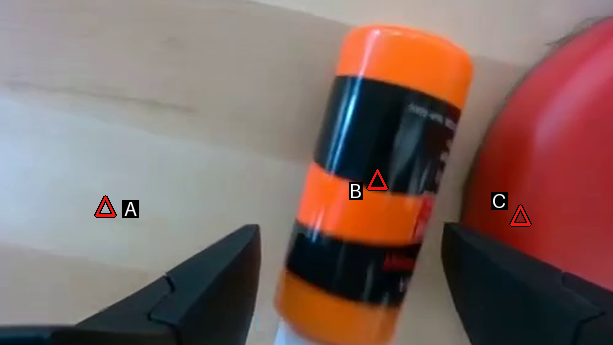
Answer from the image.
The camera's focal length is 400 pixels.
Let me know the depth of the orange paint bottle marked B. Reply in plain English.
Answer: The camera is separated from the orange paint bottle marked B by 0.088 meters.
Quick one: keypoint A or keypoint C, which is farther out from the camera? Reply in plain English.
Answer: Checking keypoint C against keypoint A, the farther from the camera turns out to be keypoint A.
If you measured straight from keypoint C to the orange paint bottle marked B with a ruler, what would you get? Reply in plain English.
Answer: The distance from keypoint C to the orange paint bottle marked B is 0.044 meters.
